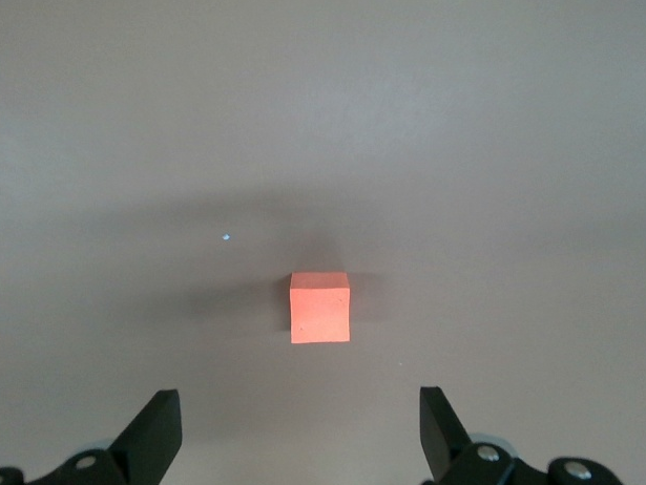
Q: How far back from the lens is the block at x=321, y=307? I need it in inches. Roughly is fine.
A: approx. 17 inches
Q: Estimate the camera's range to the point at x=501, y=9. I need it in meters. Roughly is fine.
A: approx. 0.42 meters
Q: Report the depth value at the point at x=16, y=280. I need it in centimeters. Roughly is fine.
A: approx. 48 centimeters
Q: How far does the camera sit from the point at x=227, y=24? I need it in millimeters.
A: approx. 417 millimeters
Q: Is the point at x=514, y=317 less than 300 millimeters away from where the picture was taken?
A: no
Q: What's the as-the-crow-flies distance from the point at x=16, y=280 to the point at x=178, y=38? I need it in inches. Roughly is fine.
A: approx. 13 inches
